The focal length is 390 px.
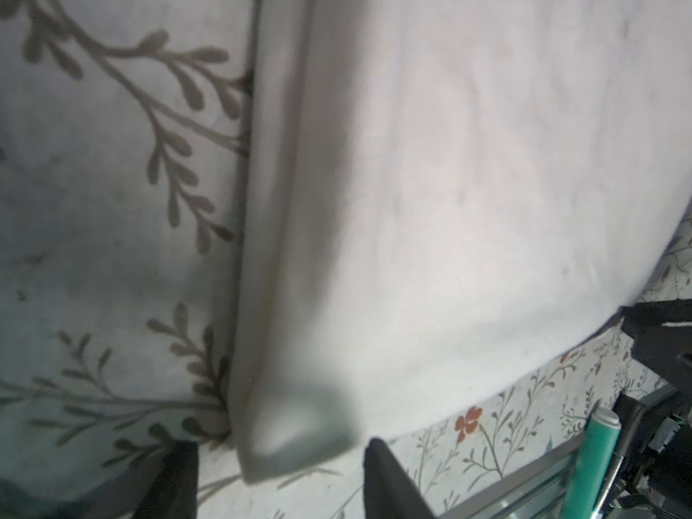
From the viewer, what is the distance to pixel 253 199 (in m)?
0.08

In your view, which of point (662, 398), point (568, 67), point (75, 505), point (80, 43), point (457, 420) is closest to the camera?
point (80, 43)

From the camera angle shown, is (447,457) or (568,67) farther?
(447,457)

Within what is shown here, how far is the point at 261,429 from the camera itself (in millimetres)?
92

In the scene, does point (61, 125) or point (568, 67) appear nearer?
point (61, 125)

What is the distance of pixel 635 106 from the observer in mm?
138

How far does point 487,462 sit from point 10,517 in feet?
0.67

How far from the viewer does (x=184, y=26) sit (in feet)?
0.20

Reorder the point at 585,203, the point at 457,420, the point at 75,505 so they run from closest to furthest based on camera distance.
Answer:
the point at 75,505, the point at 585,203, the point at 457,420

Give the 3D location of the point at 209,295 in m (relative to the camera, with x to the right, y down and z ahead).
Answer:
(-0.030, 0.007, 0.082)

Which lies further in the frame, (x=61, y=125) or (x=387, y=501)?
(x=387, y=501)

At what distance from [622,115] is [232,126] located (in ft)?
0.40

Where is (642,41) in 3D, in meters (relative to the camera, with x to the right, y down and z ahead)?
(0.083, -0.058, 0.125)

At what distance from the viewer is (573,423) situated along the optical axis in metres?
0.29

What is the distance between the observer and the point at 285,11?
70 mm

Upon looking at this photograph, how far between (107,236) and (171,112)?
24mm

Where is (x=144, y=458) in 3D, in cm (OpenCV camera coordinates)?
(-4.6, 4.3, 8.5)

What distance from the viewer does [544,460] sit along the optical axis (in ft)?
0.90

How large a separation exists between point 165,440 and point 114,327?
0.03 m

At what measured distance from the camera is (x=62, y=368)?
6.7 cm

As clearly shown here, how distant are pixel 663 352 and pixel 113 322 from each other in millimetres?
234

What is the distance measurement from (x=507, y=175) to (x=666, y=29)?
0.274 feet

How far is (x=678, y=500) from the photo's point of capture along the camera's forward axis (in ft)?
1.31
